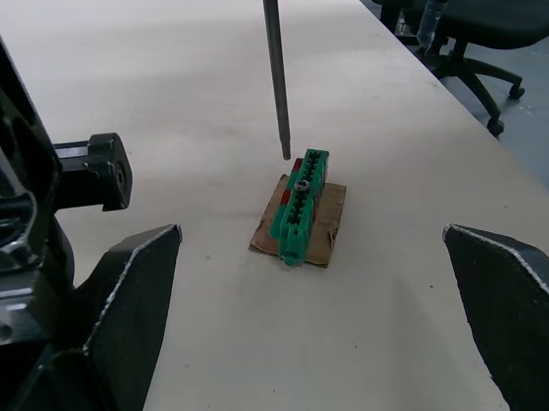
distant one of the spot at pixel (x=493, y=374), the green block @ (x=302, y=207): the green block @ (x=302, y=207)
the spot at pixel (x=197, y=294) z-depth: 12 centimeters
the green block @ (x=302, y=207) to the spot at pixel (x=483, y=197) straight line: 7 centimeters
